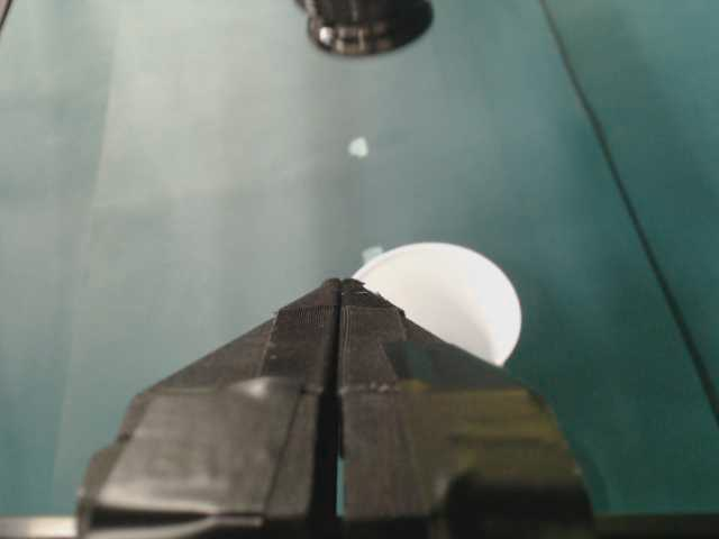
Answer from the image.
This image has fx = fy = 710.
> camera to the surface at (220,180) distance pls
18.9 in.
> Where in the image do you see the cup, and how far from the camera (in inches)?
(455,294), 13.3 in
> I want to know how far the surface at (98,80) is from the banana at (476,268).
No banana in this image.
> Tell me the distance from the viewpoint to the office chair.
Office chair not visible.
